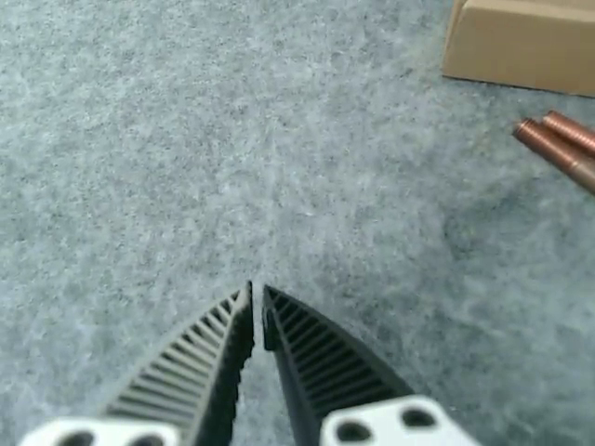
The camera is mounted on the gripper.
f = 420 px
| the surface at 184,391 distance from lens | 0.086 m |
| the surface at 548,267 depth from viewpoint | 0.151 m |
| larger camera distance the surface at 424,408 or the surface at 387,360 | the surface at 387,360 |
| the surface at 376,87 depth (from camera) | 0.184 m |
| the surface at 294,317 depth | 0.110 m |
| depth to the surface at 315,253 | 0.161 m |
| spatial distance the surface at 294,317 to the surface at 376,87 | 0.118 m |
